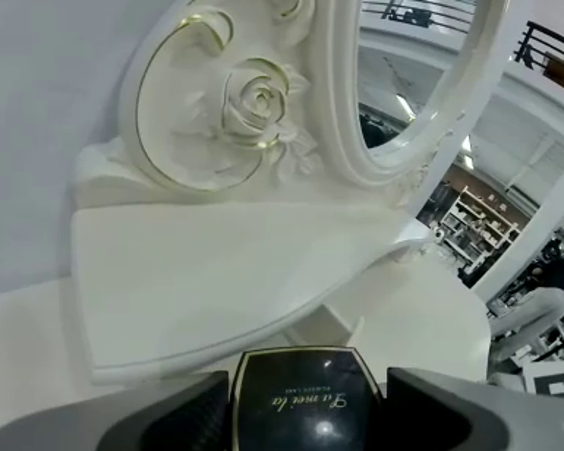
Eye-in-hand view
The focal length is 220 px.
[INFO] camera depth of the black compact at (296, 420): 6.8 centimeters
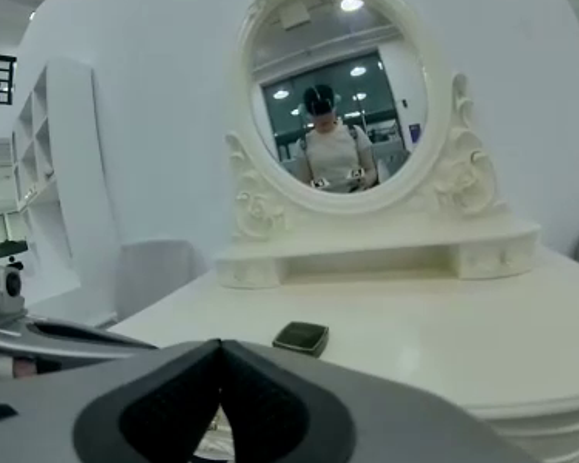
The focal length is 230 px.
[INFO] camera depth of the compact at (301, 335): 32.4 centimeters
